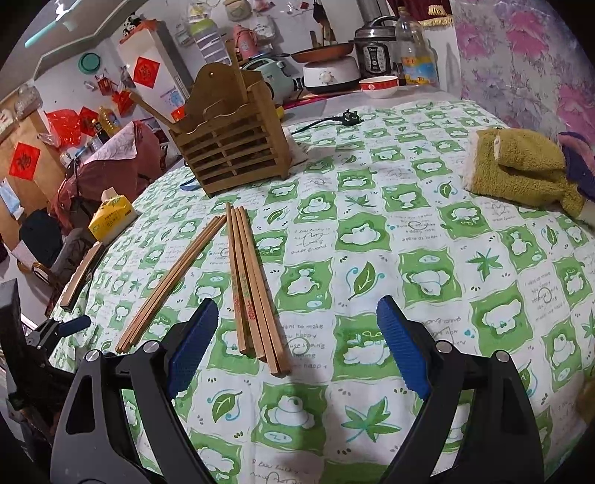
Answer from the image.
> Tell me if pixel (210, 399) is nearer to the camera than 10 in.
yes
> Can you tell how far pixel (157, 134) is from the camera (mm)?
2260
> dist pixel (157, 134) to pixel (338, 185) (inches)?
117.2
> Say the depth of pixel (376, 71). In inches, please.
24.5
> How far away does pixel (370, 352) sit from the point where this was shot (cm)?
11.6
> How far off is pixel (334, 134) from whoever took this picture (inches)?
14.7
